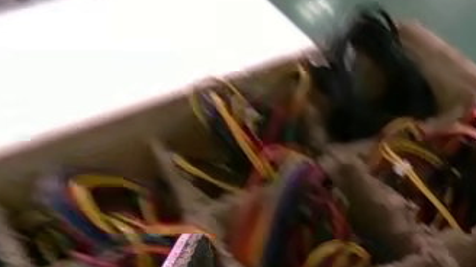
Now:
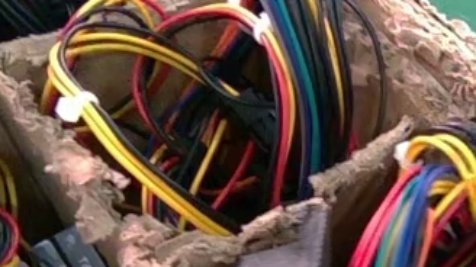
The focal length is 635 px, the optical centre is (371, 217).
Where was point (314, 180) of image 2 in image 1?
out of view
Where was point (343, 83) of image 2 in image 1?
out of view
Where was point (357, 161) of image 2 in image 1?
out of view
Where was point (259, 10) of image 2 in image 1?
out of view
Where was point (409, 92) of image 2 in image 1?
out of view
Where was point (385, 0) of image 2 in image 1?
out of view
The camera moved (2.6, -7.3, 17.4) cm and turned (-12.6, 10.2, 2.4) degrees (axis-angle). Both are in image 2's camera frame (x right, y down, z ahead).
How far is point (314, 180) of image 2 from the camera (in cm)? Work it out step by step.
Match in image 1: out of view, so can't triangulate
Depth by eye ≈ 18.0 cm
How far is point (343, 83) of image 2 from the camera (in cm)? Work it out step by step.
Match in image 1: out of view, so can't triangulate
Depth by eye ≈ 17.4 cm
